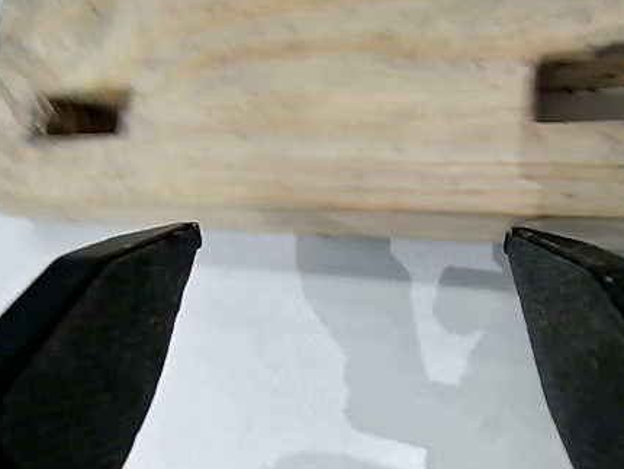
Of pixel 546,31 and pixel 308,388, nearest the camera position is pixel 546,31.
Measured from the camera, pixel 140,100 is 13.1 centimeters away.
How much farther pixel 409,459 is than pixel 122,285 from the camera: 3.8 centimeters.
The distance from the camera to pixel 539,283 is 7.6 centimeters.
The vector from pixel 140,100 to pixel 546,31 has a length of 10.8 centimeters.
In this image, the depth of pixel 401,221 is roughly 10.5 centimeters.
